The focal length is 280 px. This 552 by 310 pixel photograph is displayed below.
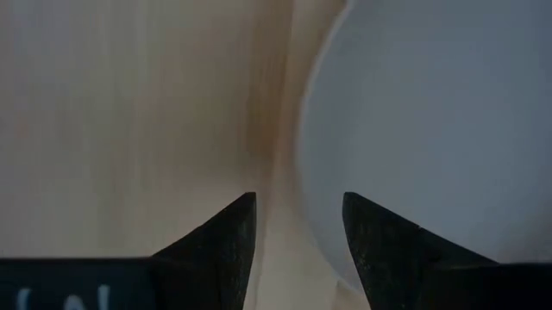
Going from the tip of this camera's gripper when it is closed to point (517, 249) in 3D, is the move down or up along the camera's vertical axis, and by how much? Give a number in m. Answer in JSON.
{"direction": "down", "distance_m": 0.040}

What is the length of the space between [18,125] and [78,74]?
0.029m

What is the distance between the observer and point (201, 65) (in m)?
0.111

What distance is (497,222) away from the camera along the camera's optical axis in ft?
0.565

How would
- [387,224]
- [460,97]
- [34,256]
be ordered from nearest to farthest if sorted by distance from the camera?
[387,224] → [34,256] → [460,97]

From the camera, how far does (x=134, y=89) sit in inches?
4.25

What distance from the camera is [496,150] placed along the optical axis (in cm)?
15.8

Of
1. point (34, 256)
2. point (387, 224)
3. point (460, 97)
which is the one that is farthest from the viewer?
point (460, 97)

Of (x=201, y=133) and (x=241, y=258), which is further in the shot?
(x=201, y=133)

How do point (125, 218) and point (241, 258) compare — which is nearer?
point (241, 258)

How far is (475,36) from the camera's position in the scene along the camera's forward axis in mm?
132

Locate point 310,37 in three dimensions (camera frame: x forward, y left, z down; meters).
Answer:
(0.116, -0.013, -0.050)

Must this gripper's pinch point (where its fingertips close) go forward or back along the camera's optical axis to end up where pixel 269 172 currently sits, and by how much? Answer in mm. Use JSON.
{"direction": "forward", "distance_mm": 24}

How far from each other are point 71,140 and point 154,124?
32 mm

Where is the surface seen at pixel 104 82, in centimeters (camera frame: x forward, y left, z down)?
(10.4, 6.5, -2.8)

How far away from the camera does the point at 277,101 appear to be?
0.405 feet

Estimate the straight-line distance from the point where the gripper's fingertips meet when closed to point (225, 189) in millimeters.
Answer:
40

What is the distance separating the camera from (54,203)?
0.112 metres

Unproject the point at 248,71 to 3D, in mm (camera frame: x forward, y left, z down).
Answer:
(117, 12, -36)

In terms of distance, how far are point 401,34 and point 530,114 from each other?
94 mm

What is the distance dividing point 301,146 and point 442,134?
79mm

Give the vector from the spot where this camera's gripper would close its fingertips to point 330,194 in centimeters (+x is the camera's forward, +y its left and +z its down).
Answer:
(3.6, -1.7, 0.0)

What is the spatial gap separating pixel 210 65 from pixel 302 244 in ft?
0.332

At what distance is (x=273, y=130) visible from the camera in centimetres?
12.8

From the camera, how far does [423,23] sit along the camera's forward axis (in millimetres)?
125

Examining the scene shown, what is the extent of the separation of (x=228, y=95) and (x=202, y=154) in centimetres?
2.8

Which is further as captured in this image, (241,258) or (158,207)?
(158,207)
